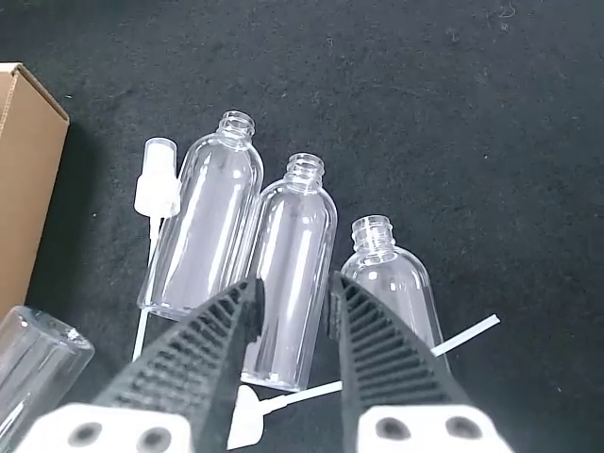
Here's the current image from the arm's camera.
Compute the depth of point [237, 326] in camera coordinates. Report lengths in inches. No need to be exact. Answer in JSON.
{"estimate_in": 5}

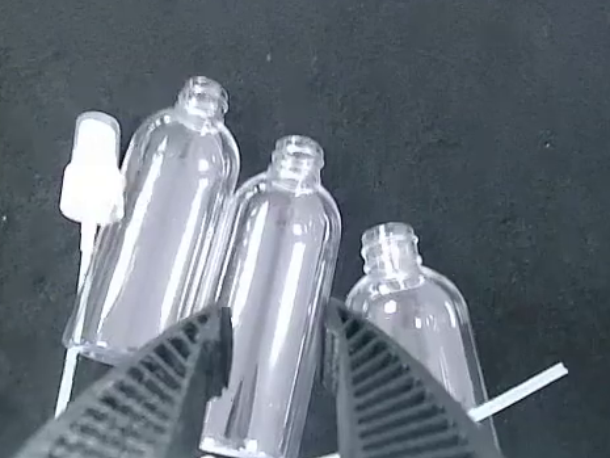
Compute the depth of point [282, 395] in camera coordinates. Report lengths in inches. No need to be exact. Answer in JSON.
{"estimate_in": 7}

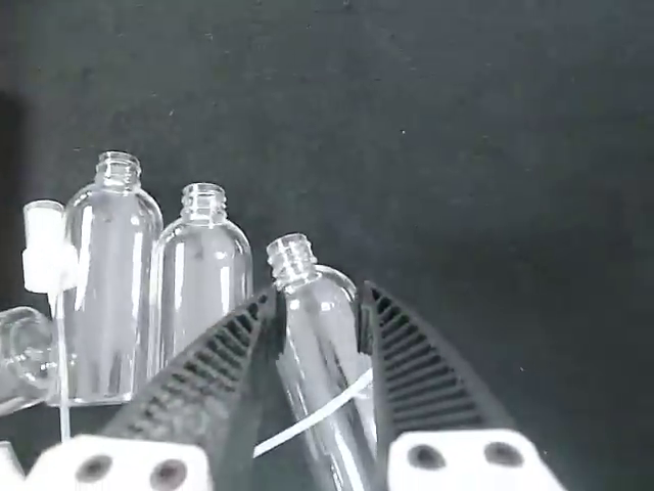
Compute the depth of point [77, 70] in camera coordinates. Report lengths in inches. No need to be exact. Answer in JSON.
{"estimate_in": 10}

